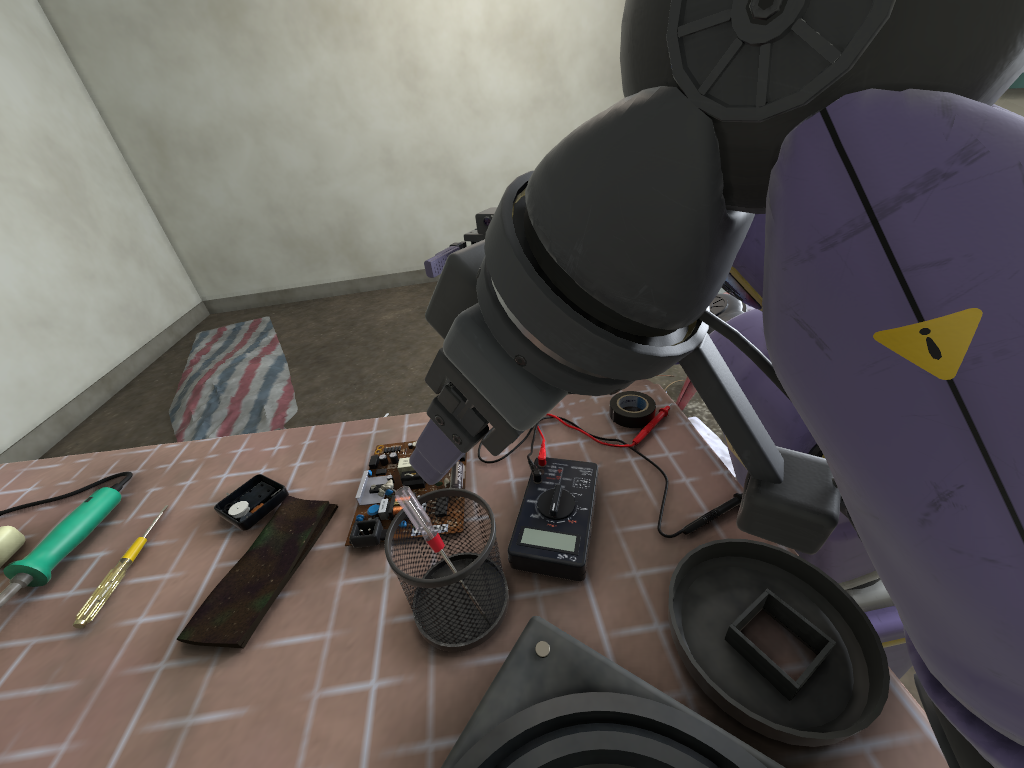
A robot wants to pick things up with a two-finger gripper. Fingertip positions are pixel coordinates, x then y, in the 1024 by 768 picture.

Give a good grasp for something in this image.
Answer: [[235, 559], [306, 569]]

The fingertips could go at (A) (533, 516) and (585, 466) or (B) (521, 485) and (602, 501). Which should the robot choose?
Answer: B

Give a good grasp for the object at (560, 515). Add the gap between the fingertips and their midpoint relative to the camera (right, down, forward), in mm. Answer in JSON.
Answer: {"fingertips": [[515, 503], [603, 514]], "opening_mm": 90, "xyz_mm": [48, 127, 421]}

